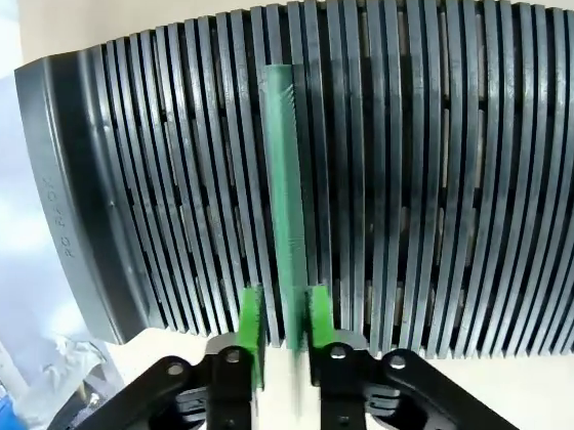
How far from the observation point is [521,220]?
0.14 meters

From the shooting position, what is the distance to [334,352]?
0.10 meters

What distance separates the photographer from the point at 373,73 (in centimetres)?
13.8

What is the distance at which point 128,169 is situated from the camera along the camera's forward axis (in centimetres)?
18.2

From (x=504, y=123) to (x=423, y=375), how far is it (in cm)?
10.4

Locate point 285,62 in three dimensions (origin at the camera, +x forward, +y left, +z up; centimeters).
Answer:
(14.4, 0.1, 6.3)

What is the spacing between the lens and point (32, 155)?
0.17 m

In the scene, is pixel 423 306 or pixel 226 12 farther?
pixel 423 306

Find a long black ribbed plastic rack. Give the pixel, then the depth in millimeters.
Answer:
(452,163), 143 millimeters

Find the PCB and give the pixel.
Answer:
[283,163]

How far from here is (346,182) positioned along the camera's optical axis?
15.8cm

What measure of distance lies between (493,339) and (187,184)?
0.592 feet

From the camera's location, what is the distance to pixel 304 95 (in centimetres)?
14.7

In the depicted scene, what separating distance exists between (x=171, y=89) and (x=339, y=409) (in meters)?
0.15

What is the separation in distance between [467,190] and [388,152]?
38 millimetres

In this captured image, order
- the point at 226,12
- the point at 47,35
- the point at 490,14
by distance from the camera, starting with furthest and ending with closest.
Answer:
1. the point at 47,35
2. the point at 226,12
3. the point at 490,14

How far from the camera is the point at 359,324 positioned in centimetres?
18.6

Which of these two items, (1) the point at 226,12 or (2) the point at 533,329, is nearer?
(1) the point at 226,12

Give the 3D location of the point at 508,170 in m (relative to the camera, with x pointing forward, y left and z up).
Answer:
(0.137, -0.094, 0.019)
